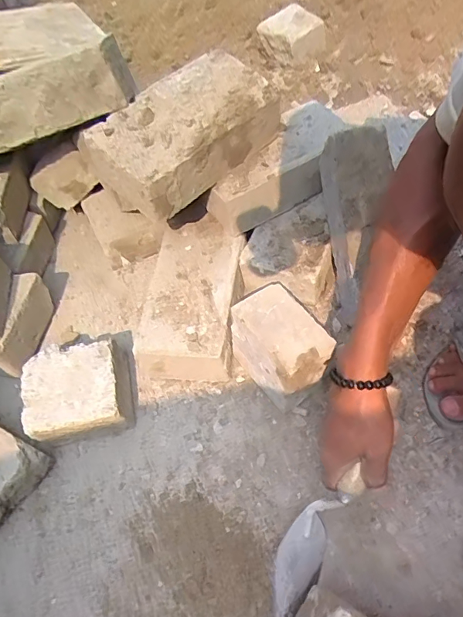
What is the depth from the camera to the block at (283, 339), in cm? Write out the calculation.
Edges: (239, 301), (316, 383)
True span across the line of sight ≈ 13.0 cm
Span in the image = √((316 − 239)² + (383 − 301)²) = 112 px
Focal length ≈ 440 px
Depth = focal length × true span ÷ span in the image = 440 × 13.0 ÷ 112 = 51.1 cm
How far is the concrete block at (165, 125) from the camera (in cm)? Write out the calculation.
Edges: (104, 189), (267, 81)
True span across the line of sight ≈ 23.7 cm
Span in the image = √((267 − 104)² + (189 − 81)²) = 196 px
Depth = focal length × true span ÷ span in the image = 440 × 23.7 ÷ 196 = 53.2 cm
